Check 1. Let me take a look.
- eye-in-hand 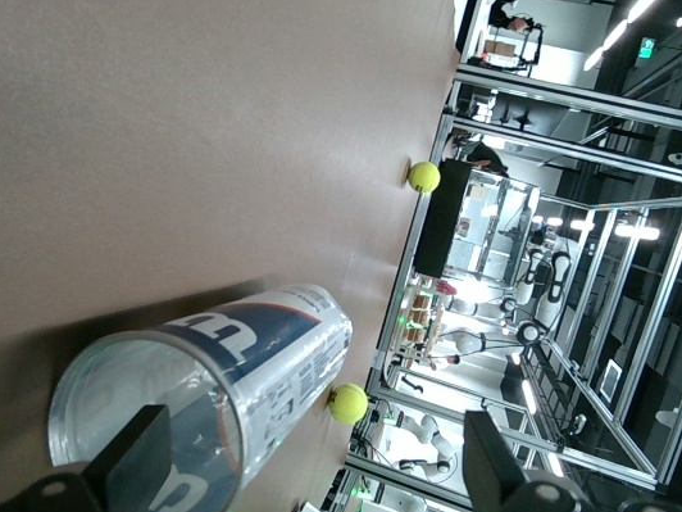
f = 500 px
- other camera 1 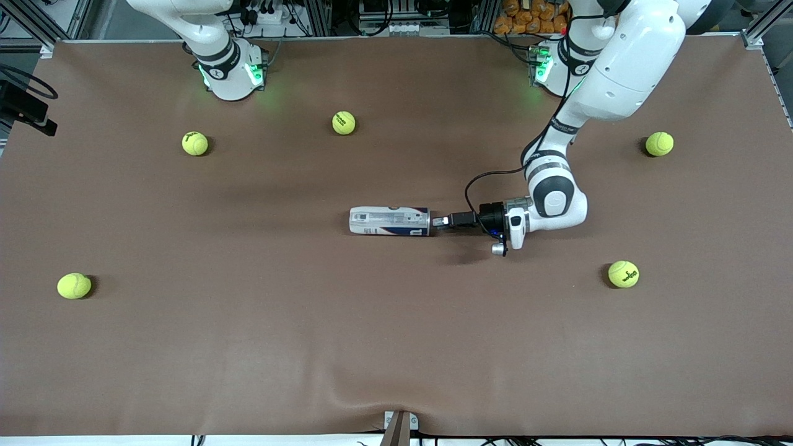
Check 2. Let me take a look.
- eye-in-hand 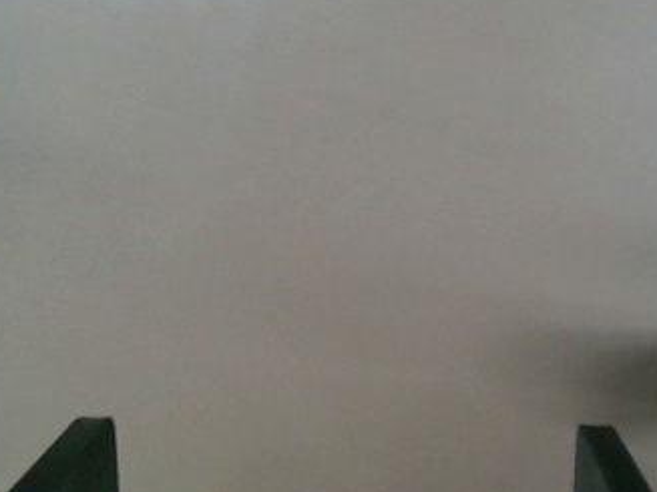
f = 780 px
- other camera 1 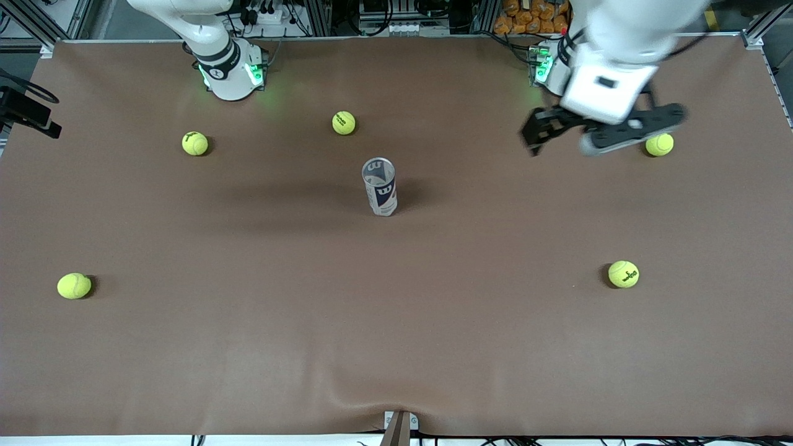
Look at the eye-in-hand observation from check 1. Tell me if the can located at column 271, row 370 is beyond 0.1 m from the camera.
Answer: Yes.
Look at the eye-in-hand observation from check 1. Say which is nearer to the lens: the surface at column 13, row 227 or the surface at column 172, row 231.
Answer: The surface at column 13, row 227.
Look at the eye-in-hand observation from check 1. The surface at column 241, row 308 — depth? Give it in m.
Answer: Approx. 0.237 m.
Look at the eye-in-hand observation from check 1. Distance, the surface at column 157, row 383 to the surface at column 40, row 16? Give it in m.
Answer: Approx. 0.146 m.
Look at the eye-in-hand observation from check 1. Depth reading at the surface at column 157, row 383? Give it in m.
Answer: Approx. 0.216 m.
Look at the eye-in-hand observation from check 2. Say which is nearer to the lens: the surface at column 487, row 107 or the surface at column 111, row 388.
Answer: The surface at column 487, row 107.
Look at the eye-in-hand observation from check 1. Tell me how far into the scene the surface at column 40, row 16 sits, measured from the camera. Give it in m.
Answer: Approx. 0.131 m.
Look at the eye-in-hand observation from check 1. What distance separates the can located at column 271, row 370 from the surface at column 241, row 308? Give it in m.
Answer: Approx. 0.042 m.
